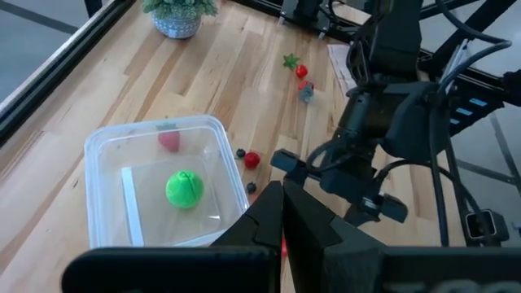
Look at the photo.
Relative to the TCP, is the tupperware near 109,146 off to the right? no
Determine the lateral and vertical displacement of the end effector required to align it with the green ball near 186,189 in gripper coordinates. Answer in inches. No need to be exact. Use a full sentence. In gripper coordinates, pointing the fingers straight at the green ball near 186,189 calls for a shift of 4 in left and 5 in down.
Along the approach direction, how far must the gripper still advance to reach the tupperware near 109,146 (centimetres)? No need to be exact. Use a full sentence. The forward distance from the fingertips along the gripper's axis to the tupperware near 109,146 is 26 cm.
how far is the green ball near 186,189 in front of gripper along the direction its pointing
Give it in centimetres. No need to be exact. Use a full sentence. The axial distance from the jaws to the green ball near 186,189 is 22 cm.
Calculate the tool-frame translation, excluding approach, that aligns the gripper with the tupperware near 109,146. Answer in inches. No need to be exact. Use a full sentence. The alignment correction needed for the tupperware near 109,146 in the gripper's frame is 9 in left and 3 in down.
